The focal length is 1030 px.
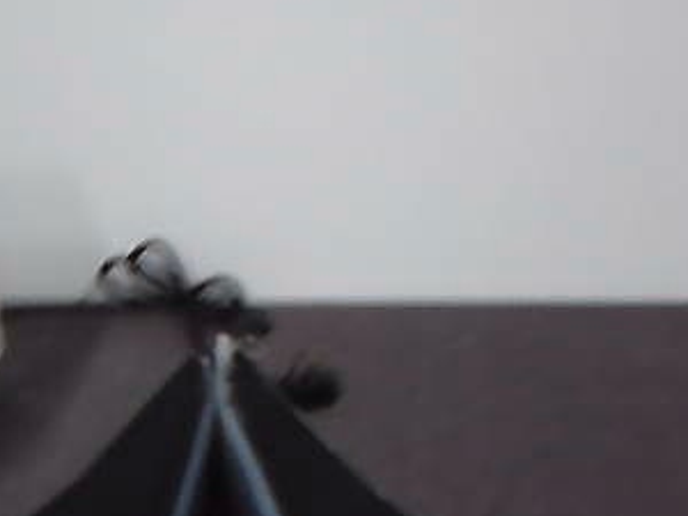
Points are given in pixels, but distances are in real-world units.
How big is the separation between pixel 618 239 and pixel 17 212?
0.49 metres

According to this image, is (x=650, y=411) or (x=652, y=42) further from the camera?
(x=652, y=42)

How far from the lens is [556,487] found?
63.9cm

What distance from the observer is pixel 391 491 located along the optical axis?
2.081ft

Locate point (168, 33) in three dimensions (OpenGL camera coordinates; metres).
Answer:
(-0.137, 0.177, -0.794)

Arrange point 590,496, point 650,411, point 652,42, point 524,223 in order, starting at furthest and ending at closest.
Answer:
point 524,223 → point 652,42 → point 650,411 → point 590,496

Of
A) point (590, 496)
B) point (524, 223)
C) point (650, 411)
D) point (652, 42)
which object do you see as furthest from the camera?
point (524, 223)

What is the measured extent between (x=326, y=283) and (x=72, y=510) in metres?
0.79

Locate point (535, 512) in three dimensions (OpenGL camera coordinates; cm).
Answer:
(10.6, -14.3, -61.5)

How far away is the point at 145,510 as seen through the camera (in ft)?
0.30

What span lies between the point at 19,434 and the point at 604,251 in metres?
0.47

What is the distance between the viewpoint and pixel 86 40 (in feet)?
2.61

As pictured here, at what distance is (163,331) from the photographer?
0.84m

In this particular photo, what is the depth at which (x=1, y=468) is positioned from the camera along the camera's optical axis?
2.145 ft

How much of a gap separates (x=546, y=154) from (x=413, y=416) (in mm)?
246

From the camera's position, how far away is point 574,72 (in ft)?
2.63

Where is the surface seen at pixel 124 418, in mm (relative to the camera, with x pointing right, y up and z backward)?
(-151, -111, -712)

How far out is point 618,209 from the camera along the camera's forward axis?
2.771 ft

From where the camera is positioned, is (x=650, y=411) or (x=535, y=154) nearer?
(x=650, y=411)

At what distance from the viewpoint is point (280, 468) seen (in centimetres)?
10.0

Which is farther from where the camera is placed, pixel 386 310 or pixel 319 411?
pixel 386 310

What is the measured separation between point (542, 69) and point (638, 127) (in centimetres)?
8.6

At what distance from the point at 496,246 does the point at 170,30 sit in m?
0.32
